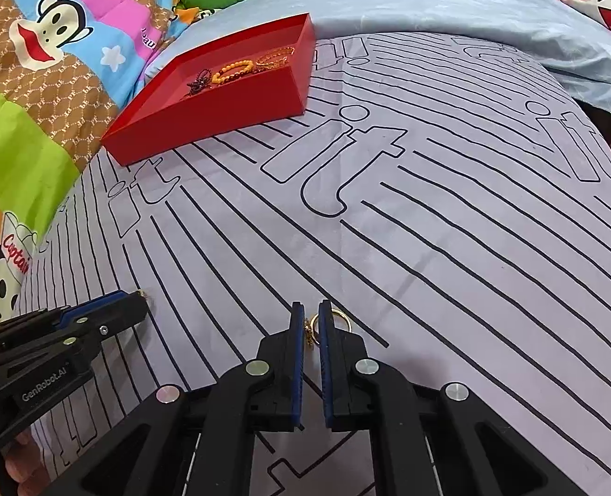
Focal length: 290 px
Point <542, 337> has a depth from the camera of 9.9 cm.
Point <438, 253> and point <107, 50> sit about 63.3 cm from each other.
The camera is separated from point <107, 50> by 35.9 cm.
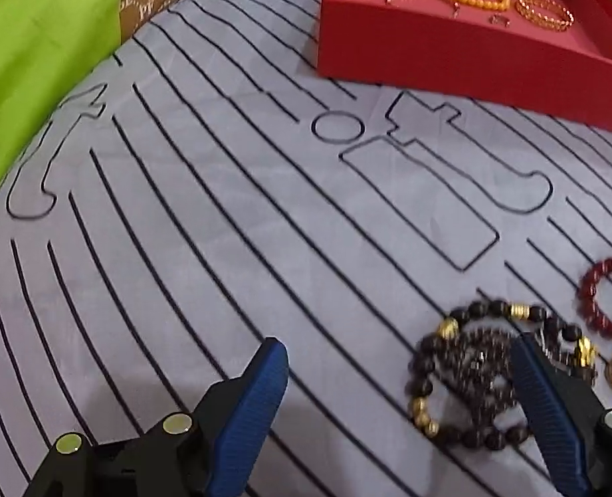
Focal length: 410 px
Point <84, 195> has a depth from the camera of 16.9 cm.
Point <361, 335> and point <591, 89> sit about 18.8 cm from each other.
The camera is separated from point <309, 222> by 16.3 cm.
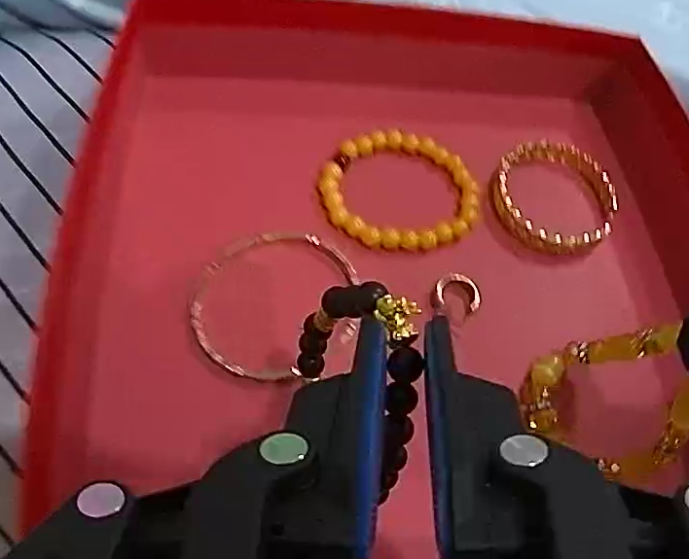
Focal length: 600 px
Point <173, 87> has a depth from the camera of 25.3 cm.
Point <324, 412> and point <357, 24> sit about 19.3 cm from each other.
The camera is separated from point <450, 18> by 23.8 cm.
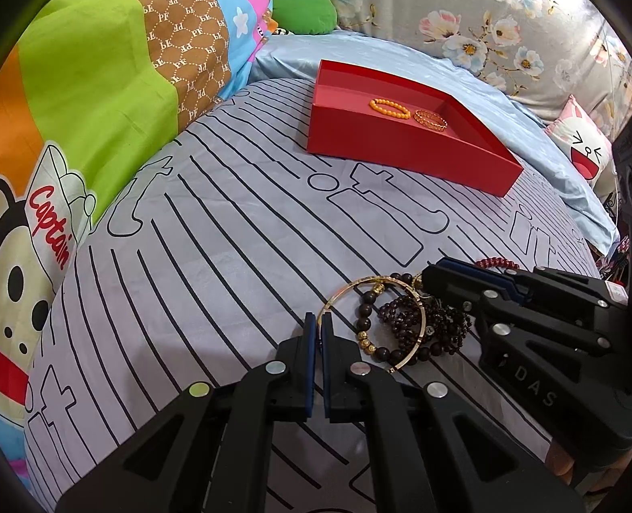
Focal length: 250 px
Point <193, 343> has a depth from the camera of 11.1 cm.
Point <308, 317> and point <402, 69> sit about 60.6 cm from each other.
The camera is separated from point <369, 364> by 7.9 cm.
